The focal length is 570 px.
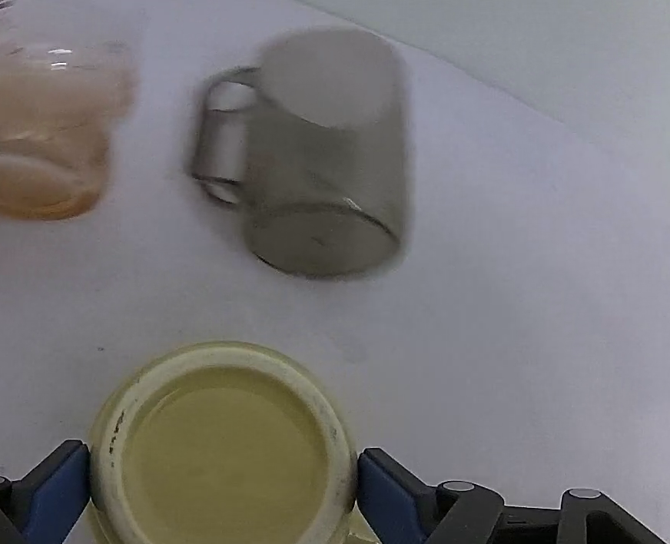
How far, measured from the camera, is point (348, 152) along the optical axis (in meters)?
0.21

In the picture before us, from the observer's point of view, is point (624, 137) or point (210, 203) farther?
point (624, 137)

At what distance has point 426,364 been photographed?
252 mm

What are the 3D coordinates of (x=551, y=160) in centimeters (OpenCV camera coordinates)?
(13.1, -6.7, 32.6)

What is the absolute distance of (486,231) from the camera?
0.952 ft

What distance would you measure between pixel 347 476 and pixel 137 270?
14.6 cm

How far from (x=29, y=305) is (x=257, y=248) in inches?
3.98

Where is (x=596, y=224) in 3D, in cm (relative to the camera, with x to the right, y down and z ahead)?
(15.4, -3.0, 31.4)

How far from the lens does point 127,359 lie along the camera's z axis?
0.22m

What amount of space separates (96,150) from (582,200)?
0.26 meters

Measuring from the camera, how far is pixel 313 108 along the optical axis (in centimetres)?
22.5

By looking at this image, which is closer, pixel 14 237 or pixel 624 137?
pixel 14 237

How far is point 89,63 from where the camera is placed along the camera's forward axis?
20.3 centimetres

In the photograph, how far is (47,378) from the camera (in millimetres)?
210

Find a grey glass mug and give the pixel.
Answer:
(313, 153)

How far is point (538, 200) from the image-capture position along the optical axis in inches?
12.16

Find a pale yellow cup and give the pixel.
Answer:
(224, 468)

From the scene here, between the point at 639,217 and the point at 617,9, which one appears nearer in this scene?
the point at 617,9

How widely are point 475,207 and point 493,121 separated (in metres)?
0.07

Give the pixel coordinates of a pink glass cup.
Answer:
(44, 122)
